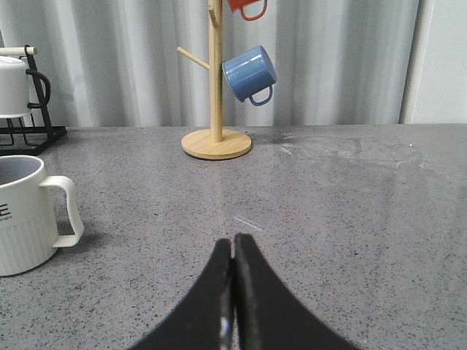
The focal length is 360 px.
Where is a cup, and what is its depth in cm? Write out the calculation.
Pixel: (22, 219)
Edge pixels: (42, 160), (42, 264)
Size in the image = 264 - 160 = 104 px
True size: about 10.3 cm
Depth = focal length * true size / size in the image = 360 * 10.3 / 104 = 35.7 cm
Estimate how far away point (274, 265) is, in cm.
35.3
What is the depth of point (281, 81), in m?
0.749
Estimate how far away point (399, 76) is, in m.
0.721
